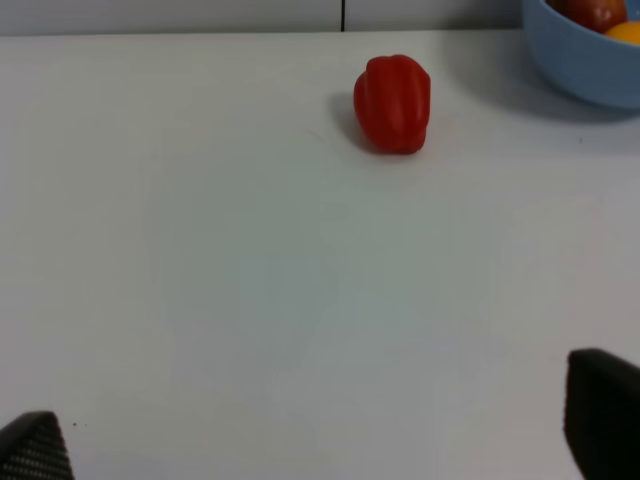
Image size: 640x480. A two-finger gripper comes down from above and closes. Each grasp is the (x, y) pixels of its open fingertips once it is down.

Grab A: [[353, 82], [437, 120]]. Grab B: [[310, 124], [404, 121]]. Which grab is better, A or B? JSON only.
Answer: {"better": "A", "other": "finger_hits_object"}

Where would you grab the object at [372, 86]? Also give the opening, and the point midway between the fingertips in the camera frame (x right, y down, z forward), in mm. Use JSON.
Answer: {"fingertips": [[351, 84], [436, 120]], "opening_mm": 88, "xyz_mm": [66, -120, 544]}

